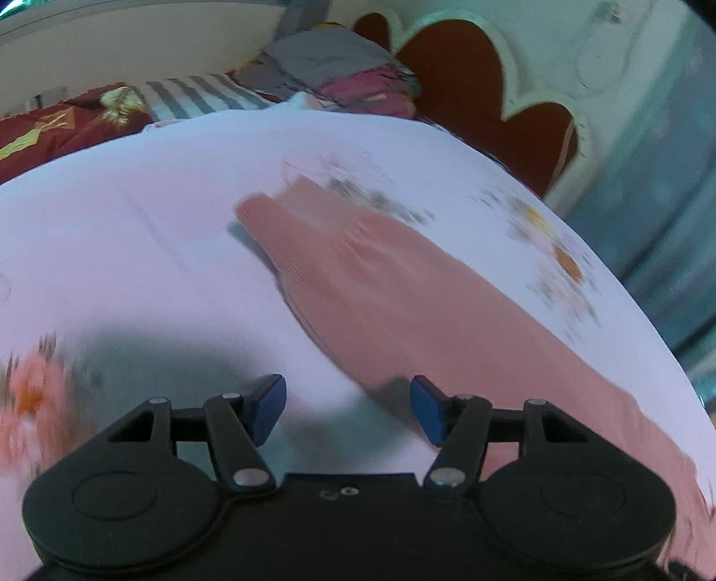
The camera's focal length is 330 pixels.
Input: What's the range from the camera to the spot at pixel (283, 73)?
A: 73.4 inches B: 44.7 inches C: 120.5 inches D: 27.3 inches
Output: B
Input: What's the range from the camera to the spot at pixel (133, 356)?
A: 9.7 inches B: 34.0 inches C: 5.1 inches D: 18.1 inches
Output: C
Input: What's the range from the camera to the spot at pixel (333, 297)?
A: 12.8 inches B: 3.9 inches C: 7.1 inches D: 2.1 inches
Output: C
Input: What's the range from the camera to the spot at pixel (544, 171)?
A: 65.8 inches B: 45.2 inches
Output: B
Input: What's the range from the camera to the spot at pixel (291, 274)?
A: 5.0 inches B: 7.2 inches
Output: B
